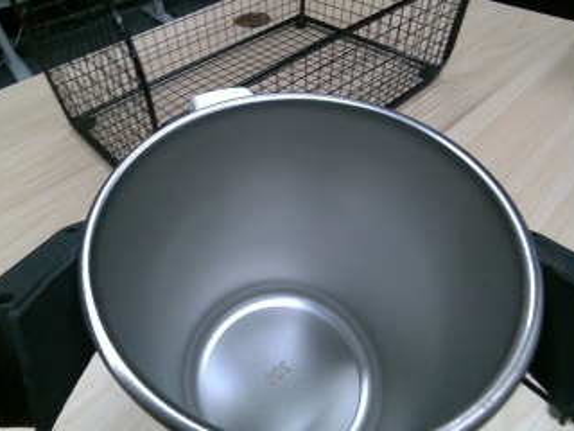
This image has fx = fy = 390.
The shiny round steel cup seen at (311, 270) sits 119 mm from the camera.
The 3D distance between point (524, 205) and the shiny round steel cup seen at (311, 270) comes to 245 mm.
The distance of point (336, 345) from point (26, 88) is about 458 mm.
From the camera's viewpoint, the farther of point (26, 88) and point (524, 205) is point (26, 88).
